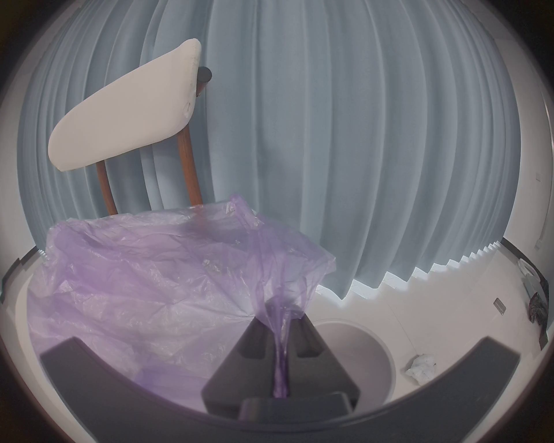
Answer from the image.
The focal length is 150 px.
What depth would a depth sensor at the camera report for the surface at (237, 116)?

approximately 31.4 cm

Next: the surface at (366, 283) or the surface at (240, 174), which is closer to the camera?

the surface at (240, 174)

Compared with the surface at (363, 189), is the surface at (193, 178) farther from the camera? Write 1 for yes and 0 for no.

0

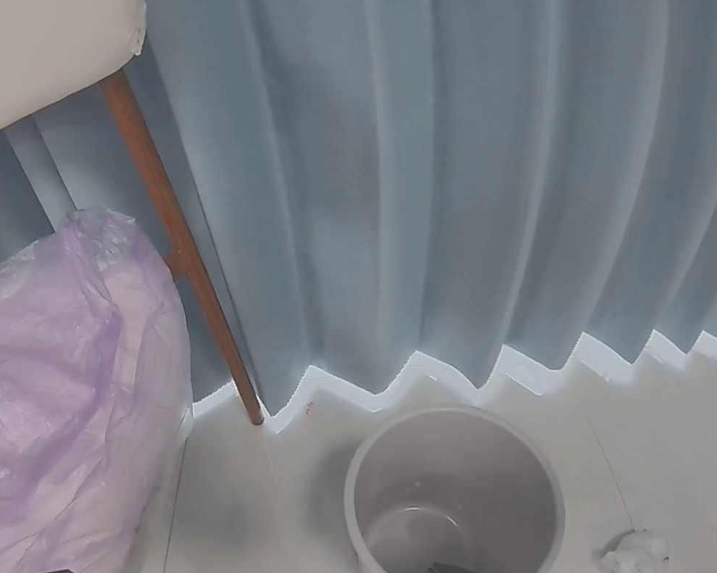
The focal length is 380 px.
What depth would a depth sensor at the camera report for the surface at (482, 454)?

approximately 44.5 cm

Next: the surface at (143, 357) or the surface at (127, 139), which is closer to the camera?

the surface at (143, 357)

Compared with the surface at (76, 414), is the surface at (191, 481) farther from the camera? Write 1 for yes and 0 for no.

1

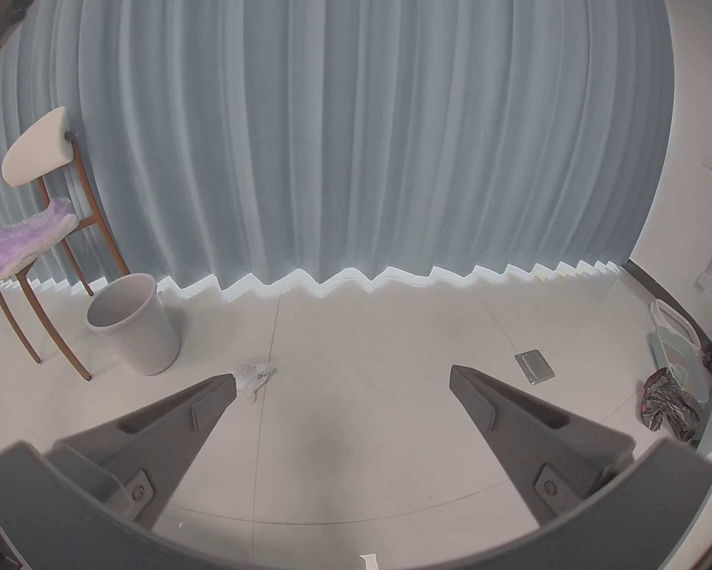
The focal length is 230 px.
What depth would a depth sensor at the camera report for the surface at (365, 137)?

approximately 63.8 cm

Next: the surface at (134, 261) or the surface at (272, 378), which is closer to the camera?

the surface at (272, 378)

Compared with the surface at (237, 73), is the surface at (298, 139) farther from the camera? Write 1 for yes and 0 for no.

1

